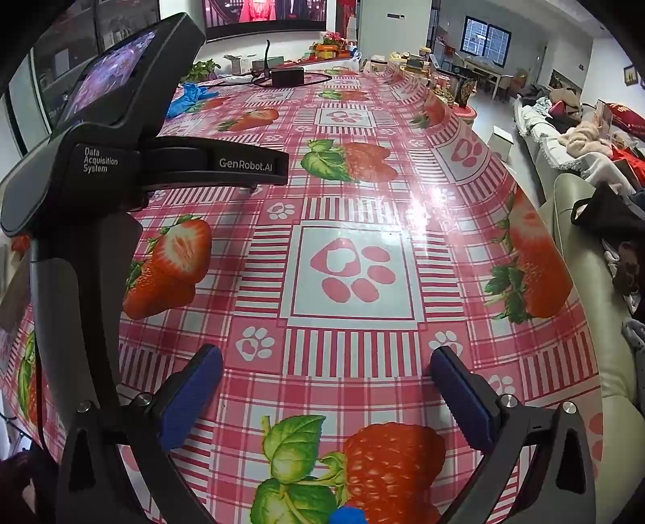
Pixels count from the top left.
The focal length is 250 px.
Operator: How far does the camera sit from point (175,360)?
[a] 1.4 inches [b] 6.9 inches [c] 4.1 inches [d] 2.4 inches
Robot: [c] 4.1 inches
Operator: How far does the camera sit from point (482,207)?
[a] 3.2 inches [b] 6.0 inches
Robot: [b] 6.0 inches
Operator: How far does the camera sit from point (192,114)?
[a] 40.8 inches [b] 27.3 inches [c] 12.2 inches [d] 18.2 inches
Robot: [c] 12.2 inches
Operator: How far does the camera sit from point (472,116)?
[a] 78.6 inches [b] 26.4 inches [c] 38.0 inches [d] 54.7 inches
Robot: [c] 38.0 inches
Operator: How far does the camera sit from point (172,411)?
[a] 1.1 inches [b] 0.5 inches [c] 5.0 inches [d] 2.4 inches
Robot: [d] 2.4 inches
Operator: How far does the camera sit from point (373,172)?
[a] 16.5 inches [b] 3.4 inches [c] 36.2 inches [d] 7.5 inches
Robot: [d] 7.5 inches
